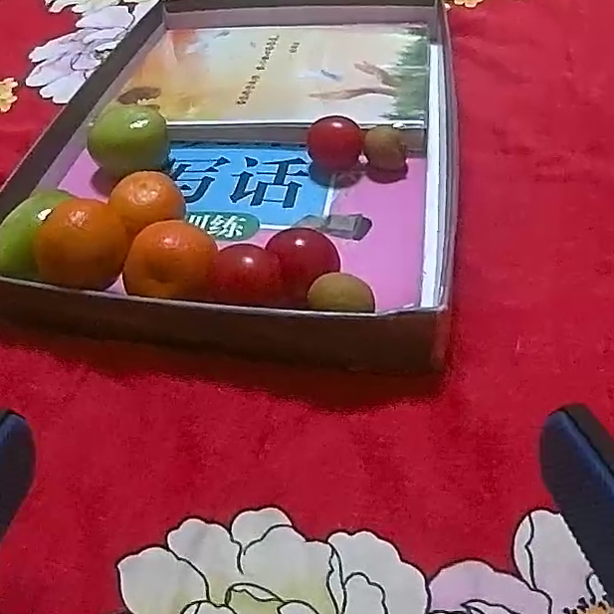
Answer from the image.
Prompt: A crop window starts centred on the image; to move it farther from the green apple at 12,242, should it slide left or right?
A) right
B) left
Response: A

Prompt: Dragging a cursor across the photo from the left edge to the right edge, which would it pass first, the green apple or the red fruit at 245,278?
A) the green apple
B) the red fruit
Response: A

